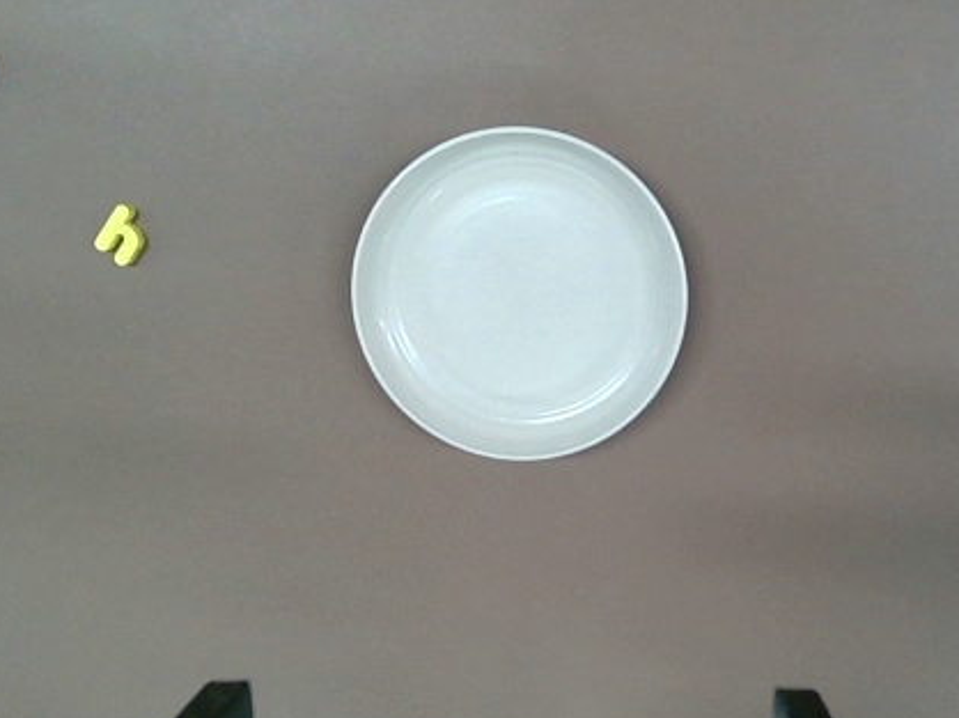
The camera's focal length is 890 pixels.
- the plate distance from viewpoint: 21.3 in
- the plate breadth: 7.8 in
